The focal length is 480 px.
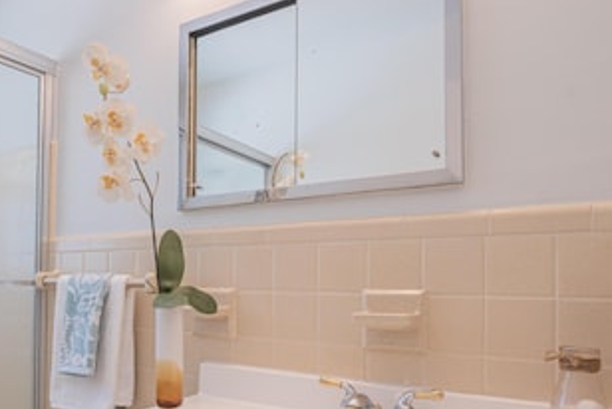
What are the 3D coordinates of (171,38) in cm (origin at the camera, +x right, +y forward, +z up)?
(-39, 138, 46)

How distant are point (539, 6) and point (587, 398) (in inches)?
26.7

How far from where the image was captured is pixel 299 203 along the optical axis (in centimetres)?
116

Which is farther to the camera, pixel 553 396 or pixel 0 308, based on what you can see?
pixel 0 308

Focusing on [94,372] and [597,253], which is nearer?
[597,253]

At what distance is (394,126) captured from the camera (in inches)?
42.9

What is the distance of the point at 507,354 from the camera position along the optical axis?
930 millimetres

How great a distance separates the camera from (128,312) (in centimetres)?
124

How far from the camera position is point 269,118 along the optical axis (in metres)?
1.22

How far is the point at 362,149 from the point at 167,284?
52 cm

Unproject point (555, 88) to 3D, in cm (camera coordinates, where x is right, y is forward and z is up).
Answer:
(41, 99, 19)

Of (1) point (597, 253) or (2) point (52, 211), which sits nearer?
(1) point (597, 253)

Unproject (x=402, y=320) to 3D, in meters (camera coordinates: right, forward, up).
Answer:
(0.17, 0.96, -0.23)

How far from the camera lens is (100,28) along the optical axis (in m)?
1.52

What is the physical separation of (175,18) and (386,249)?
0.88m

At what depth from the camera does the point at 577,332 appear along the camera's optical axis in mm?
899

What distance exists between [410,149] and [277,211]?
1.06 ft

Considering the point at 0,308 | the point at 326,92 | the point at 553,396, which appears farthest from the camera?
the point at 0,308

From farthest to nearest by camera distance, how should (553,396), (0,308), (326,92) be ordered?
(0,308) → (326,92) → (553,396)

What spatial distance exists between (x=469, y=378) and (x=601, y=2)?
2.23 feet

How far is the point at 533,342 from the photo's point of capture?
92 centimetres

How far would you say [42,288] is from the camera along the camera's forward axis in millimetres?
1481

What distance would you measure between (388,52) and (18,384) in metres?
1.45
